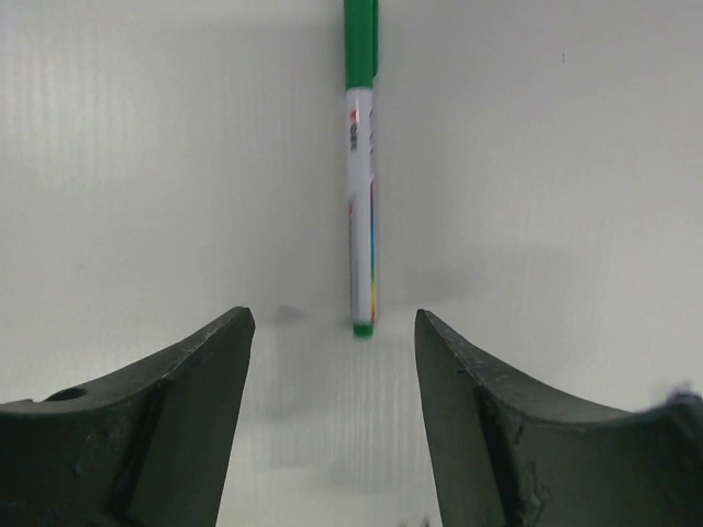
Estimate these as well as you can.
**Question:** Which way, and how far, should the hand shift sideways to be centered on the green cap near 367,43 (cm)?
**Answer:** 0.4cm right

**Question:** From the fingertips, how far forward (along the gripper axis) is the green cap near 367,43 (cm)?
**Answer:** approximately 8.4cm

